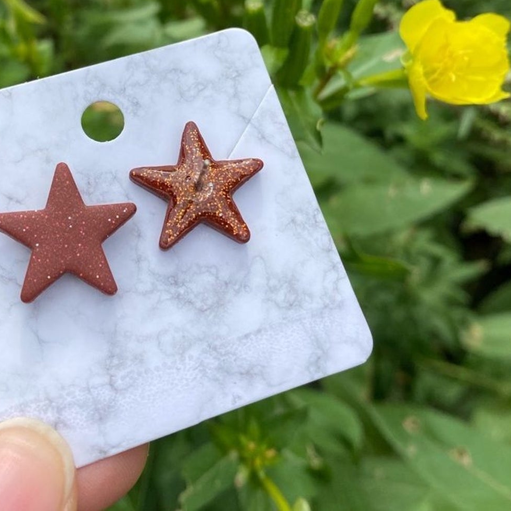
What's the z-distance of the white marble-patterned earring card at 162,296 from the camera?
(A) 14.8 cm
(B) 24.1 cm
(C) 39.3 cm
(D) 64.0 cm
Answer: A
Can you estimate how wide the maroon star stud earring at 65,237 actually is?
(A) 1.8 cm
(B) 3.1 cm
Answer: A
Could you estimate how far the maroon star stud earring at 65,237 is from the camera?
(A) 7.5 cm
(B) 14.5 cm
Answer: B
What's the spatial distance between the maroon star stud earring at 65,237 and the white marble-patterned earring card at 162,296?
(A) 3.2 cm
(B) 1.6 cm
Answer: B
